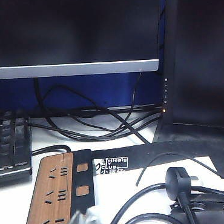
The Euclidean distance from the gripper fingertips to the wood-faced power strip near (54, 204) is 21.3 centimetres.
